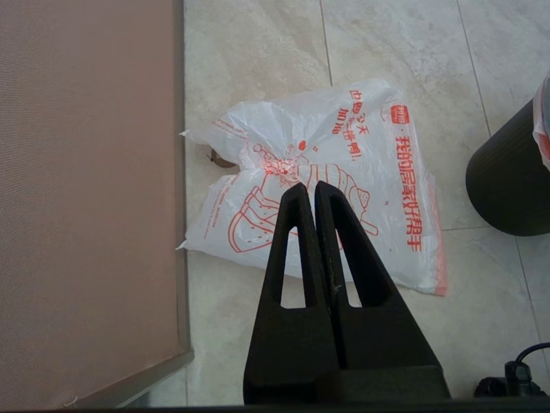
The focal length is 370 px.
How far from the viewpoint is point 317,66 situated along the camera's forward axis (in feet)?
2.686

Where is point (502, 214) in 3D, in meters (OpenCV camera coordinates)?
(0.395, 0.013, 0.642)

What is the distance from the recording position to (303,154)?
1.972 feet

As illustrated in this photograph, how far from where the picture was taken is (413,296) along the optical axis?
0.661m

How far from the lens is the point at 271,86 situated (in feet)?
2.622

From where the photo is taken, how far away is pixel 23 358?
0.296 metres

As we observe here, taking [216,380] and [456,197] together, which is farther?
[456,197]

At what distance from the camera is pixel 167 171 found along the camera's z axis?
621mm

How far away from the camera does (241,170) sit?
0.610m

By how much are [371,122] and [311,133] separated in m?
0.152

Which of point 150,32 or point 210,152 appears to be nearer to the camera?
point 150,32

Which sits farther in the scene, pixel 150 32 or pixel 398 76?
pixel 398 76

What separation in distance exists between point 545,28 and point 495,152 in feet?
1.700

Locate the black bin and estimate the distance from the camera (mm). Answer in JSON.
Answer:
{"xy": [510, 178], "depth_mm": 575}

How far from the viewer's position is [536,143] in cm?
48.6

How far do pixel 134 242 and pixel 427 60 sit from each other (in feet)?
2.393

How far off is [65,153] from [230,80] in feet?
1.638

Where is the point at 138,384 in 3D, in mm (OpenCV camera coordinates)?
(-161, 211, 445)
